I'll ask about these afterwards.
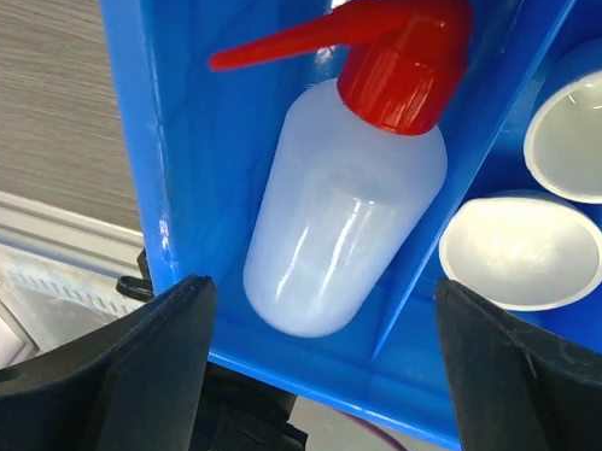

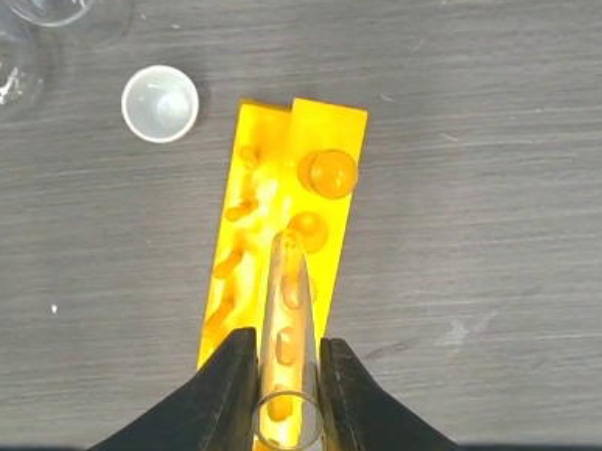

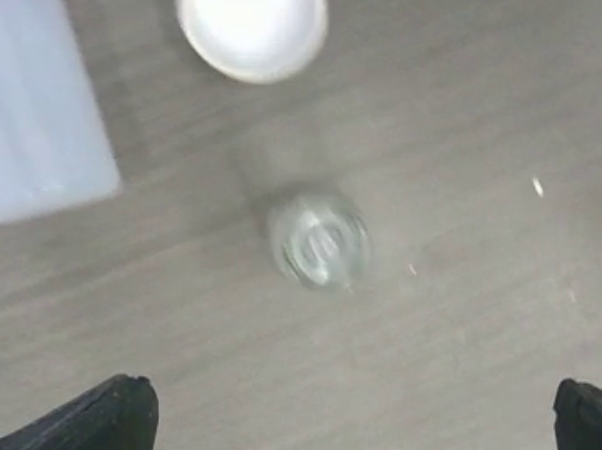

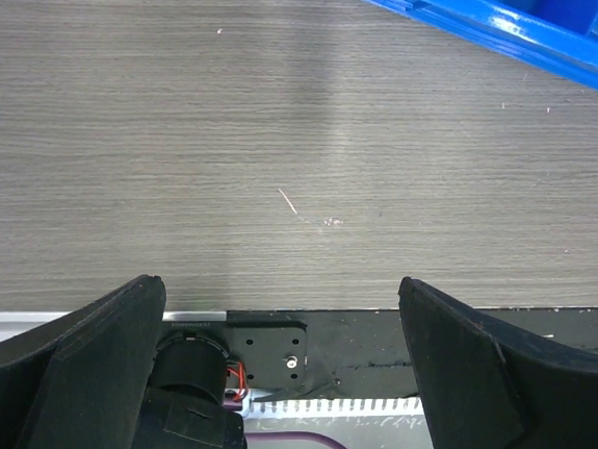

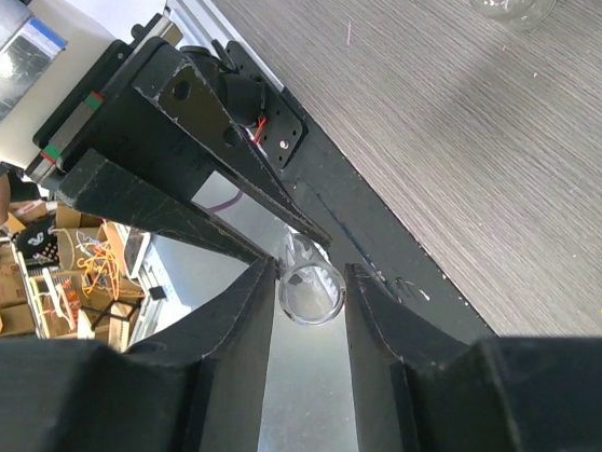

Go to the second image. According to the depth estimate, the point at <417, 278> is 41.1 centimeters from the camera.
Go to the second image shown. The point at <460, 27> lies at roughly 40.1 centimeters from the camera.
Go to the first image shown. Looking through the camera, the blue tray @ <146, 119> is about 12.1 centimeters away.
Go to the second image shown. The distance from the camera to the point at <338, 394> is 10.0 centimeters.
